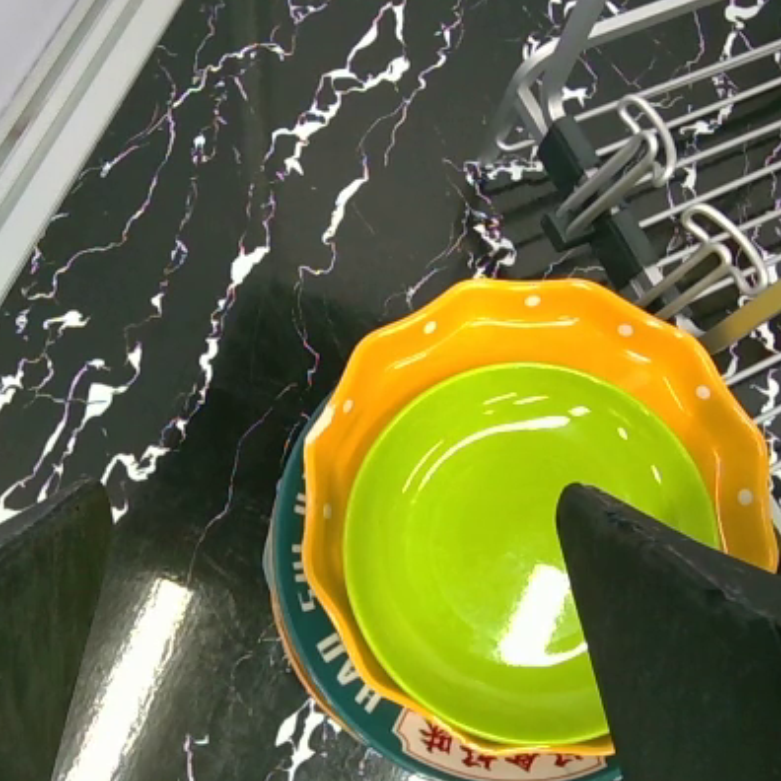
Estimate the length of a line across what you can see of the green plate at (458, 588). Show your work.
Physical size ≈ 14.8 cm
Opposite edges: (420, 704), (609, 387)
Size in pixels = √((609 - 420)² + (704 - 387)²) = 369 px
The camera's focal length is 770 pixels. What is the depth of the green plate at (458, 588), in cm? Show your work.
Depth = focal length · physical size / size in pixels = 770 · 14.8 / 369 = 30.9 cm
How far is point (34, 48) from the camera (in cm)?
47.5
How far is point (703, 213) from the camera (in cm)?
46.4
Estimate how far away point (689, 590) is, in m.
0.10
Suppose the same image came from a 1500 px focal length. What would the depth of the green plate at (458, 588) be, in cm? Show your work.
Depth = focal length · physical size / size in pixels = 1500 · 14.8 / 369 = 60.2 cm
